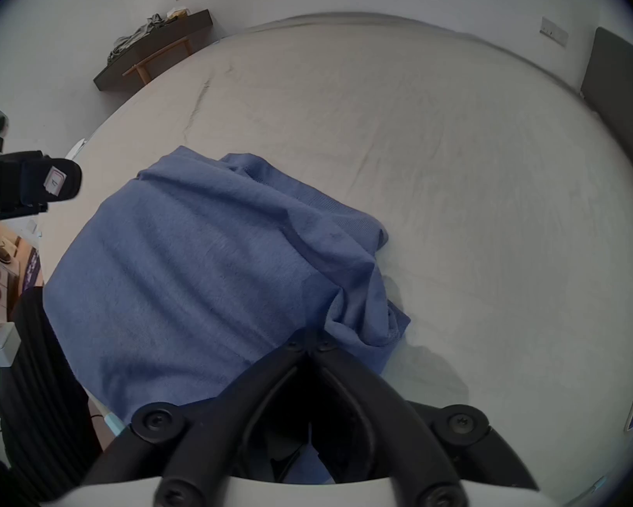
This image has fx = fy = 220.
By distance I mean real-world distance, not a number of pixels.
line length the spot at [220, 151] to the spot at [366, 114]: 0.165 metres
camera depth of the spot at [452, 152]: 0.169 metres
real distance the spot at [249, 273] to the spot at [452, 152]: 0.205 metres
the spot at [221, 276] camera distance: 0.131 metres
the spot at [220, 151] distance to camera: 0.206 metres
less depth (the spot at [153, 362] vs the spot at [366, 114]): The spot at [153, 362]
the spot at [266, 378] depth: 0.070 metres
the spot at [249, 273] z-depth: 0.130 metres
